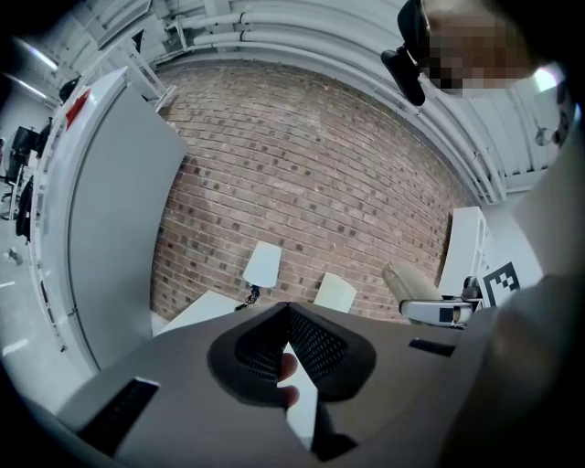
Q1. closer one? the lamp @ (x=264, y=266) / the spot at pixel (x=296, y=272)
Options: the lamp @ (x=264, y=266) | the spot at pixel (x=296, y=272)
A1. the lamp @ (x=264, y=266)

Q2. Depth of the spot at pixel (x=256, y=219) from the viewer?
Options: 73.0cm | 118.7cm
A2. 73.0cm

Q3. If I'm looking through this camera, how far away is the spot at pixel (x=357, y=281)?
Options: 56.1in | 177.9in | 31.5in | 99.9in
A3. 31.5in

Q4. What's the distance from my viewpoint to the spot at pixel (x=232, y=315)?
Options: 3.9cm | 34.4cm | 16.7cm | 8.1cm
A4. 8.1cm

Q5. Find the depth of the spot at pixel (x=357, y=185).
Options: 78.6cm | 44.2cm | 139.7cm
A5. 78.6cm

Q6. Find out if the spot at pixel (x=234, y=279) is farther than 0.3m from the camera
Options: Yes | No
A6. Yes

